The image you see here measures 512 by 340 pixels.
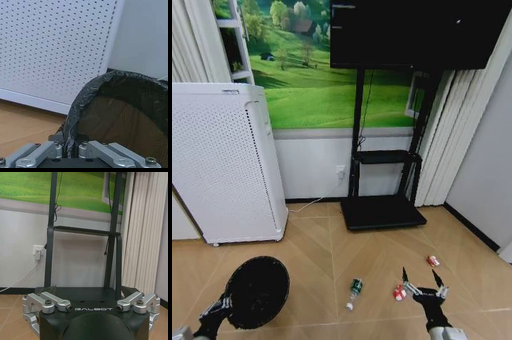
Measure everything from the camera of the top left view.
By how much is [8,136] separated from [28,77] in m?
0.210

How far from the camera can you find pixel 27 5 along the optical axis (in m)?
0.654

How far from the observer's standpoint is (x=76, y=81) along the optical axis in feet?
2.430

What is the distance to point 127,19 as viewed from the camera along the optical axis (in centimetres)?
115.8

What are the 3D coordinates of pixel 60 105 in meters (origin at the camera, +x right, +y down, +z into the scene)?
(-0.084, 0.075, 0.784)

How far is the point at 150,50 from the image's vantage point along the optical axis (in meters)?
1.211

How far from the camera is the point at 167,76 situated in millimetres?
1254

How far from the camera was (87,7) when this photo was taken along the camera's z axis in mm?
641

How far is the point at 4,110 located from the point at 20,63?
22.2cm

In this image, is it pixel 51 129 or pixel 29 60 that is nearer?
pixel 29 60

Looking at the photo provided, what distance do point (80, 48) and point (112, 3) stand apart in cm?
15.3

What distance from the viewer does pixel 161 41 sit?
118.4cm

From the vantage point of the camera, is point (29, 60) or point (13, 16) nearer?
point (13, 16)

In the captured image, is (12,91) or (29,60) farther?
(12,91)

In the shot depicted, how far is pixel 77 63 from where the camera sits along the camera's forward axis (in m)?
0.714

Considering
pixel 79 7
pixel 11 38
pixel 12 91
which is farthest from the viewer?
pixel 12 91

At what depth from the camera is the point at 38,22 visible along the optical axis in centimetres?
67.1

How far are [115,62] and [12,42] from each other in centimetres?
68.1

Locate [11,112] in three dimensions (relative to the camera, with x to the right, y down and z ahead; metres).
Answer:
(-0.276, 0.110, 0.834)

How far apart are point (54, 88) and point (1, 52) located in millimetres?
213

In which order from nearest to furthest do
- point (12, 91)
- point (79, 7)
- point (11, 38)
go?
1. point (79, 7)
2. point (11, 38)
3. point (12, 91)

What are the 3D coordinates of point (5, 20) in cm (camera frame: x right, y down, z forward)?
(-24.5, -19.7, 68.0)

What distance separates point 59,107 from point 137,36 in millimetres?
625
